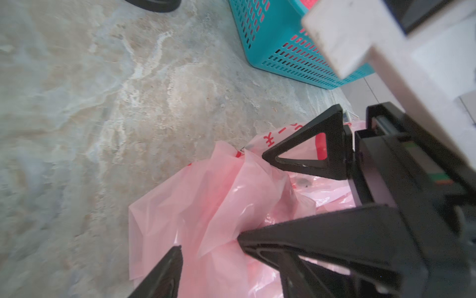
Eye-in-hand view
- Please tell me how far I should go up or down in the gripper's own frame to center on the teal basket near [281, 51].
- Move 10.4cm up.
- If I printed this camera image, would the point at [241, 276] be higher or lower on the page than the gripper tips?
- In the camera image, the point at [241, 276] appears lower than the gripper tips.
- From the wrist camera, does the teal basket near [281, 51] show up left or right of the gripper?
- My answer: right.
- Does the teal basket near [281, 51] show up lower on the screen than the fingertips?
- No.
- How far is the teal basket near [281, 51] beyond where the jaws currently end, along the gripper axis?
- I'd say 20.7cm.
